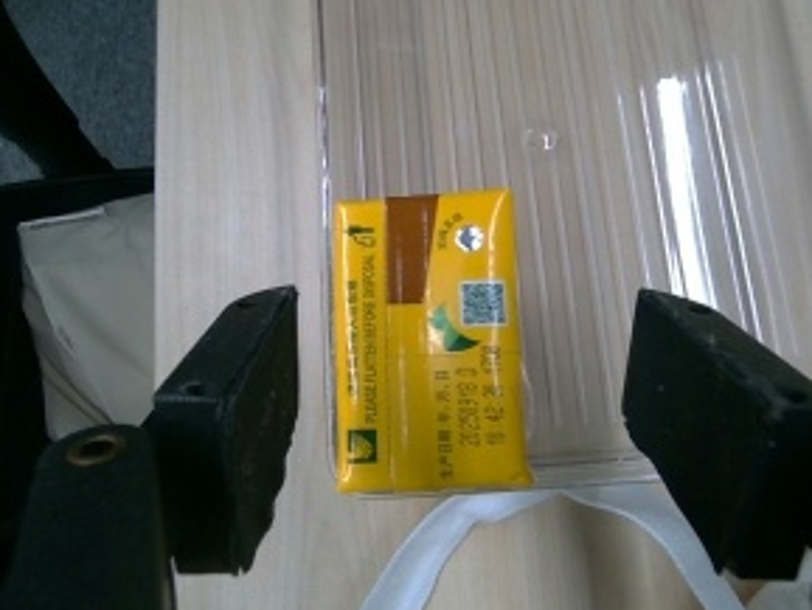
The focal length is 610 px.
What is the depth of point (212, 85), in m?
0.27
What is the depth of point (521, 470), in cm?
12.3
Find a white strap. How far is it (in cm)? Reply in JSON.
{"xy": [448, 527], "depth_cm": 21.7}
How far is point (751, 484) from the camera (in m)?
0.07
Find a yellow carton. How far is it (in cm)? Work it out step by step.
Pixel: (428, 341)
Endpoints: (416, 196), (434, 491)
Apparent size = √((434 - 416)² + (491 - 196)²) = 296 px
Actual size ≈ 6.2 cm
Distance = focal length × actual size / apparent size = 610 × 6.2 / 296 = 12.8 cm
